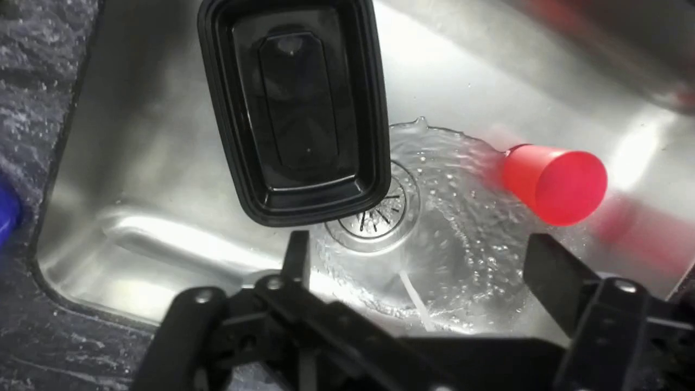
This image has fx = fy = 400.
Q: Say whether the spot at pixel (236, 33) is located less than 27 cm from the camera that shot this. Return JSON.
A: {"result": false}
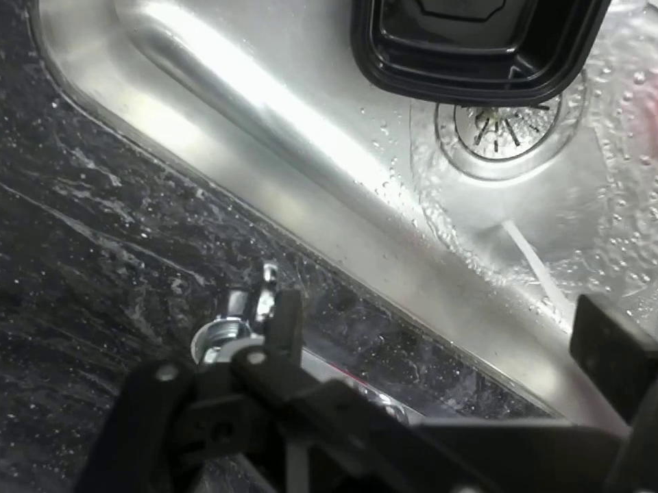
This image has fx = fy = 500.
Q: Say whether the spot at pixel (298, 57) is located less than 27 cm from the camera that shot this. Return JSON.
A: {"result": false}
